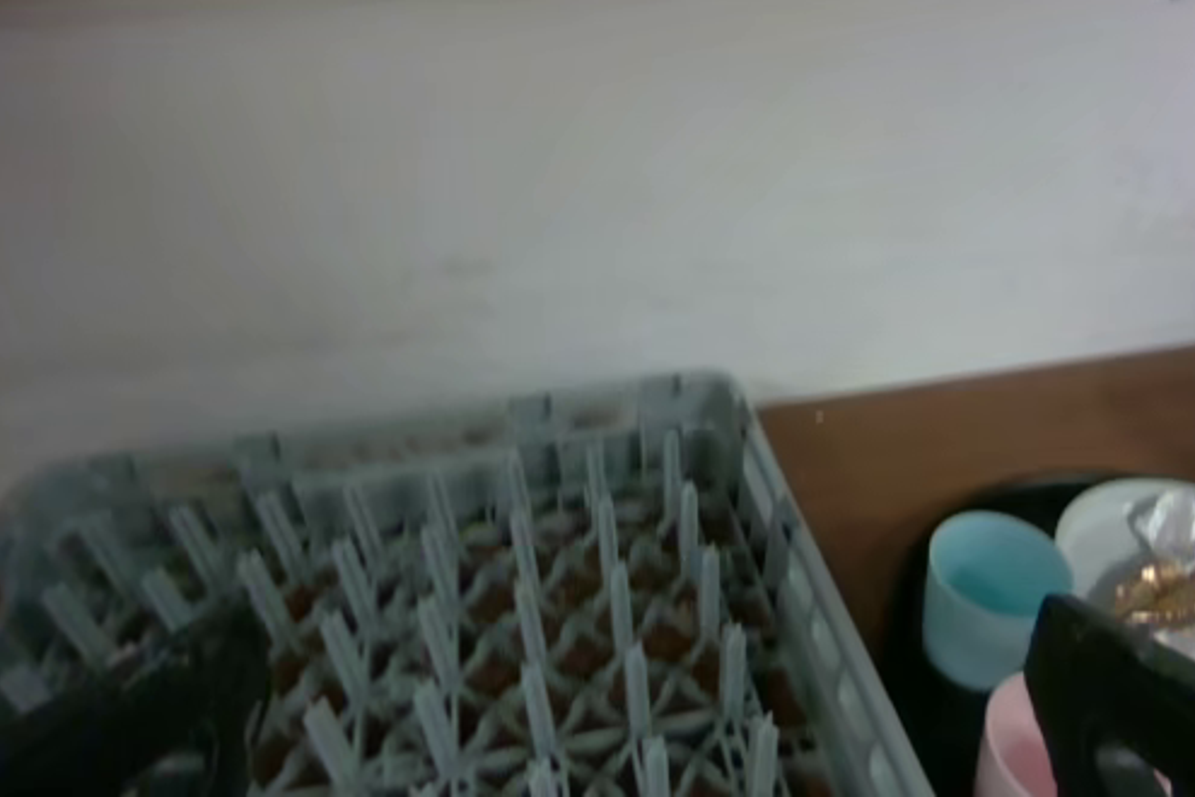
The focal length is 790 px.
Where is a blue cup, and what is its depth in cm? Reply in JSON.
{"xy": [998, 563], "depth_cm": 47.3}
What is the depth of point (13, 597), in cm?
47.6
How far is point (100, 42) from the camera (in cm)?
47.3
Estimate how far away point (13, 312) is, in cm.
55.1
